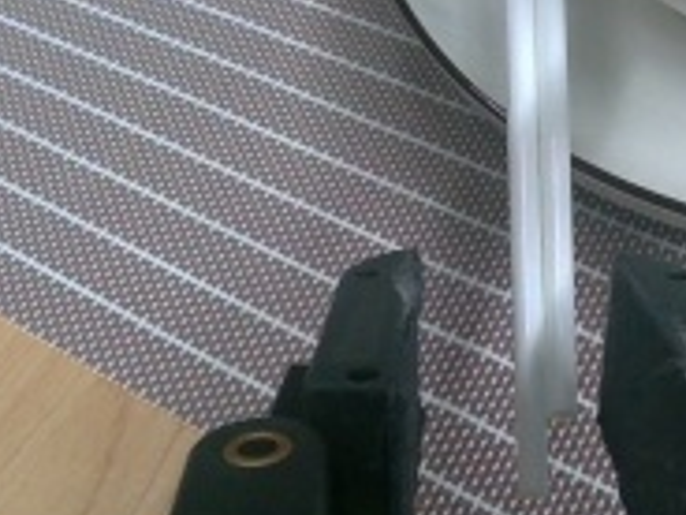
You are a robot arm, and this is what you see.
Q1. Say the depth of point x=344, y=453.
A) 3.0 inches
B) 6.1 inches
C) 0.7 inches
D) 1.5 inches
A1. A

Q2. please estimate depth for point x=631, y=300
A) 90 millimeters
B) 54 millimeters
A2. A

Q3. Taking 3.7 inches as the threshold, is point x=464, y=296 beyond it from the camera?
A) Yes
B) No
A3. A

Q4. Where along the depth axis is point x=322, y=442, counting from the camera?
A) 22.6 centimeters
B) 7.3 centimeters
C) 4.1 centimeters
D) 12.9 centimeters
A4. B

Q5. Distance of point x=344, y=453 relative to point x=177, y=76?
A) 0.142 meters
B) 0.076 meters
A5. A

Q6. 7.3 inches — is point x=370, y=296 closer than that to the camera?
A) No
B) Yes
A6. B

